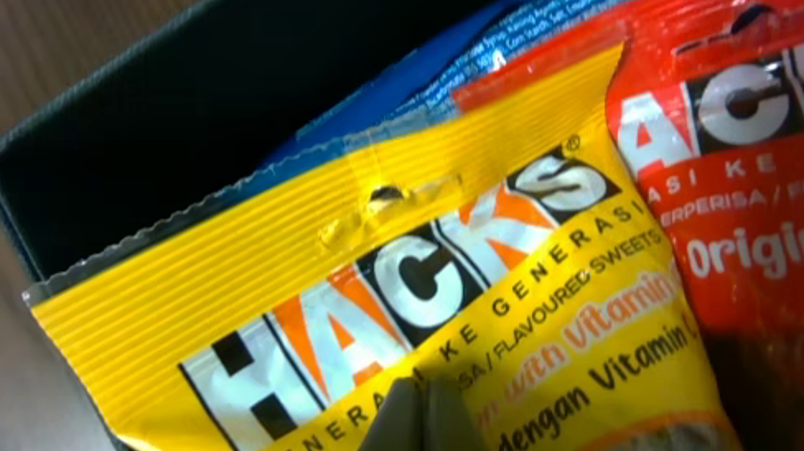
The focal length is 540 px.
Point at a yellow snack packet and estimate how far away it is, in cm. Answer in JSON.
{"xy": [458, 257], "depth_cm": 10.1}
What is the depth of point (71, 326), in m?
0.084
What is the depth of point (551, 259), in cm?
9.8
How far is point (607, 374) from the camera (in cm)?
8.7
